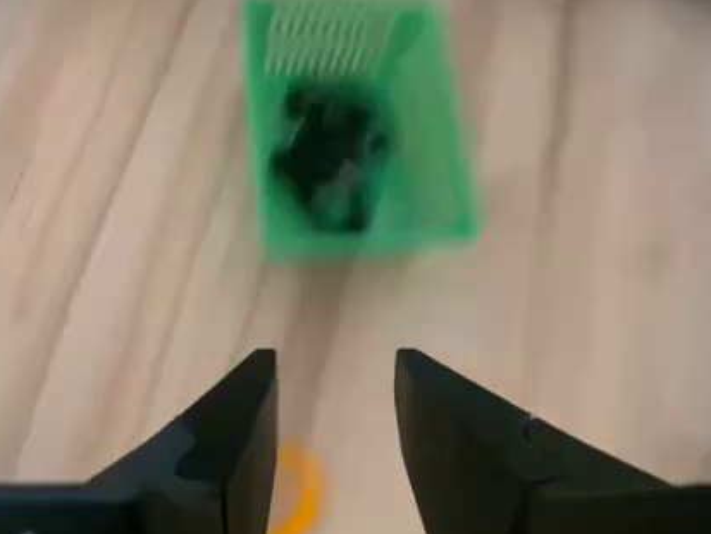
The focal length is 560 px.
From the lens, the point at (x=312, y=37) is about 33.6 centimetres away.
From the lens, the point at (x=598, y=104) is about 42.0 centimetres away.
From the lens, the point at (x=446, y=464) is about 8.0 centimetres away.
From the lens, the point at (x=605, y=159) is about 40.7 centimetres away.
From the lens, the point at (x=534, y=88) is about 41.0 centimetres away.
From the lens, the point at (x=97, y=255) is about 29.7 centimetres away.
